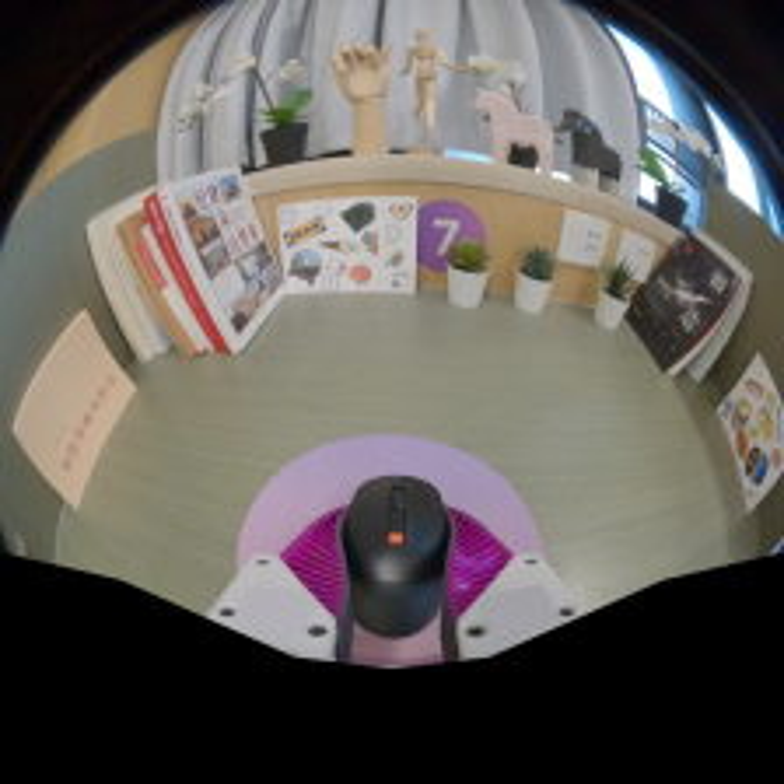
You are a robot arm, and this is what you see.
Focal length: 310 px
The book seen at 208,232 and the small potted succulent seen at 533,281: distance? 440 mm.
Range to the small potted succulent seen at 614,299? 368 mm.
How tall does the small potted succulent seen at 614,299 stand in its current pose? 104 mm.
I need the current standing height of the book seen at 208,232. 230 mm.
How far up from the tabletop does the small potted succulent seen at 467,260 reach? 91 mm.
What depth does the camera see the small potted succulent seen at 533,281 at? 384 mm.
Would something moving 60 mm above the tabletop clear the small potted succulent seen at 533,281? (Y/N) N.
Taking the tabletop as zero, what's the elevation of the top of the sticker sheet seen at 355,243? 140 mm.
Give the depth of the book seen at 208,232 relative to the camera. 287 mm.
